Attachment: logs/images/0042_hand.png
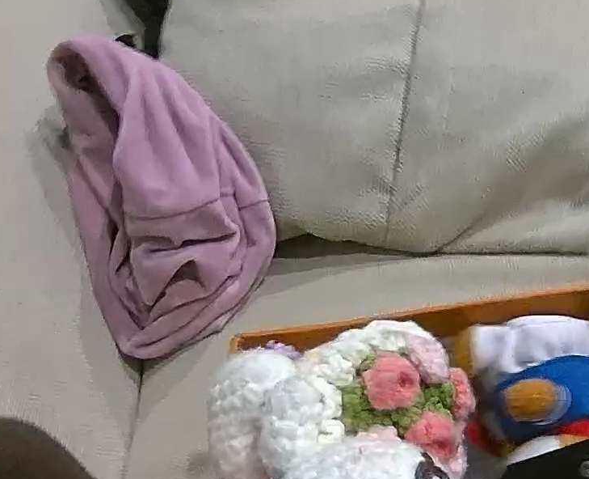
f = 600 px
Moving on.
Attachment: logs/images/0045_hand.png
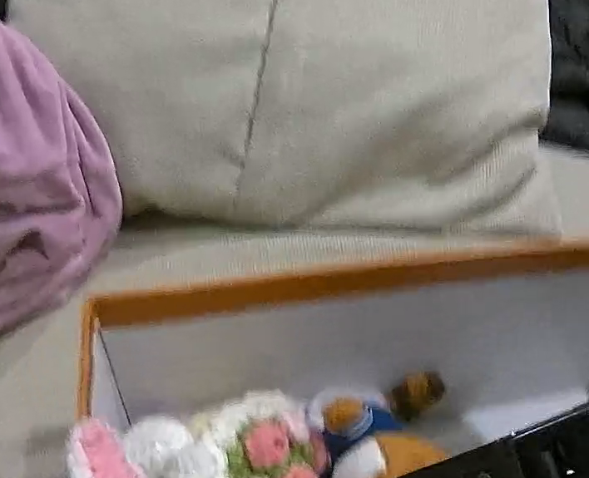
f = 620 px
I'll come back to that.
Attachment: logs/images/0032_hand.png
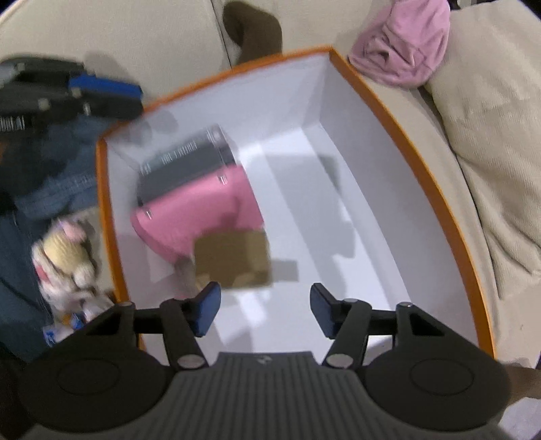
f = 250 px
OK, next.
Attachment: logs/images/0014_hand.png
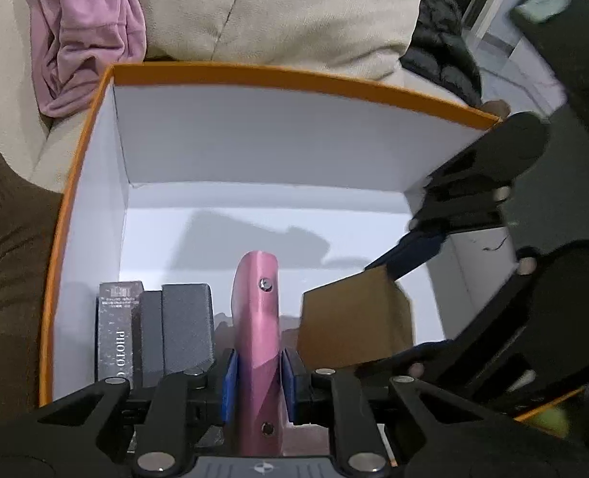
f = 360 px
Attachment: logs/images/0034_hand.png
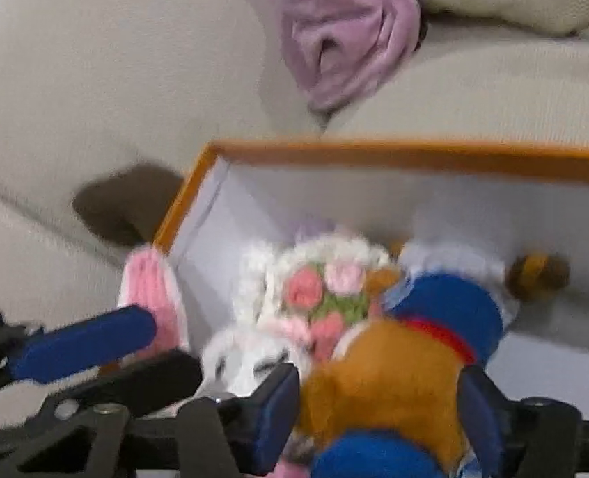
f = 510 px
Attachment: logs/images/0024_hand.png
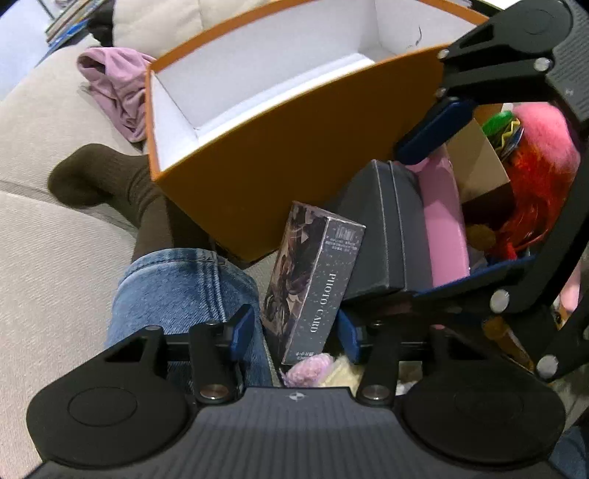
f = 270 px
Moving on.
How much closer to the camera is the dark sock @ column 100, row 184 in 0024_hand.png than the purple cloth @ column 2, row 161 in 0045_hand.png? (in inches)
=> 2.7in.
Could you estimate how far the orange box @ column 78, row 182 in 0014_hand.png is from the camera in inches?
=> 5.7in.
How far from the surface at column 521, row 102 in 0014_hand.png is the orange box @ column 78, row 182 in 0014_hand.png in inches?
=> 88.7in.
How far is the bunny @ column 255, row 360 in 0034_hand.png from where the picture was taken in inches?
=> 8.2in.
